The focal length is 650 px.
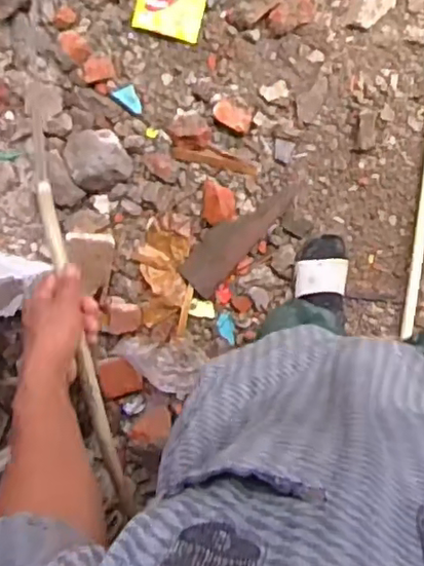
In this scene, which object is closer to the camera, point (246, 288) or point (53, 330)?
point (53, 330)

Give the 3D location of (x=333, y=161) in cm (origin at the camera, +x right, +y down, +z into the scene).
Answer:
(24.8, -24.8, 130.5)

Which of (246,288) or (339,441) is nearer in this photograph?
(339,441)

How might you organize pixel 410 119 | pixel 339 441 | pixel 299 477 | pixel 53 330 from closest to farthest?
pixel 299 477, pixel 339 441, pixel 53 330, pixel 410 119

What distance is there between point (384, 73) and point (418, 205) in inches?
10.86

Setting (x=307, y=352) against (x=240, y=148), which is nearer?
(x=307, y=352)

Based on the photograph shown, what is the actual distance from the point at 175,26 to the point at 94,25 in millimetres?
171

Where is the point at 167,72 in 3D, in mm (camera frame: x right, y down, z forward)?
(-92, -440, 1337)

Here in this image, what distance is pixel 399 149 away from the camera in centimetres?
127.8

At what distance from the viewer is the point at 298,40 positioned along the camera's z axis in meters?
1.278

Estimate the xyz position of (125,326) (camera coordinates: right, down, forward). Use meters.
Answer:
(-0.179, 0.089, 1.376)

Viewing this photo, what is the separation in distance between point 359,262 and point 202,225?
0.334 metres

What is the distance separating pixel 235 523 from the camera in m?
0.283

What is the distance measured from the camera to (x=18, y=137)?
4.516ft

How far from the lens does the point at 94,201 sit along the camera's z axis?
1.363m

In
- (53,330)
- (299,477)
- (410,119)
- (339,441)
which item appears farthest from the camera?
(410,119)

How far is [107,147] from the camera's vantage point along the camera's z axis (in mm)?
1334

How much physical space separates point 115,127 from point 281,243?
1.392ft

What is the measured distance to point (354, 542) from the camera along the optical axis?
0.866 feet

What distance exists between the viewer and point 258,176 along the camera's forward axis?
1.324m

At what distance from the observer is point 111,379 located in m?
1.381

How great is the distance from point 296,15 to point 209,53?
19.2 cm

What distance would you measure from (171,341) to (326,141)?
1.708ft
